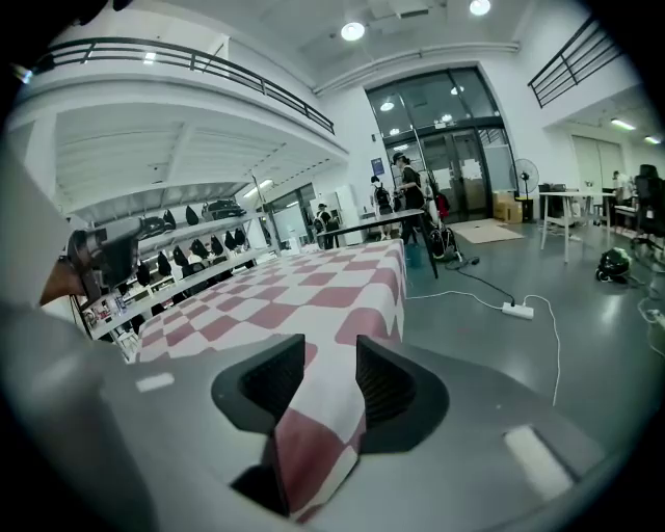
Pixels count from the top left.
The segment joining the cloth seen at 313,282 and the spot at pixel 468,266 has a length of 1.95 m.
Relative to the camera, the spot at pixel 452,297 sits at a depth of 1.13 m.
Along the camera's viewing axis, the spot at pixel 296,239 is 5.63 m out.
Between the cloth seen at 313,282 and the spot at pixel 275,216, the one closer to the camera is the cloth seen at 313,282.
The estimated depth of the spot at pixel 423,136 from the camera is 3.20 m.
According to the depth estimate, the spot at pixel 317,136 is 2.72 m from the camera.
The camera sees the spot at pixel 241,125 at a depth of 1.45 m.
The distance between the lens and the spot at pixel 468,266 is 1.47 m.
